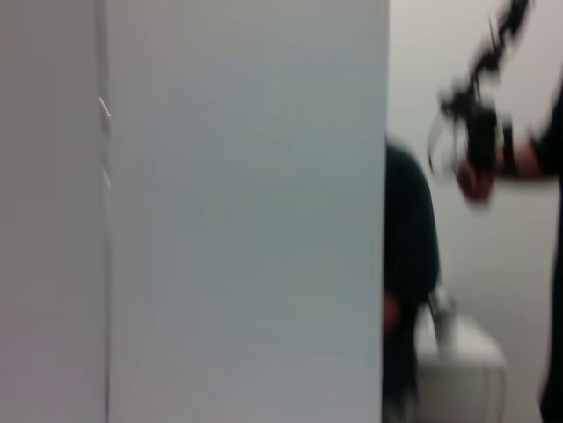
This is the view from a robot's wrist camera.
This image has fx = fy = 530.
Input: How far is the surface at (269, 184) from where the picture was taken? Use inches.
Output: Around 25.8 in
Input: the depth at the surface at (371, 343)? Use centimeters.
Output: Around 73.7 cm
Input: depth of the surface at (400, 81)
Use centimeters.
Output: Around 183.0 cm
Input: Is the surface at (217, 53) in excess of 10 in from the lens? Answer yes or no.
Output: Yes
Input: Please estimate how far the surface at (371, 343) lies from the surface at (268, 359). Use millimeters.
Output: Around 143 mm
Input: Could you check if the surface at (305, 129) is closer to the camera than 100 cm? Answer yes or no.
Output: Yes
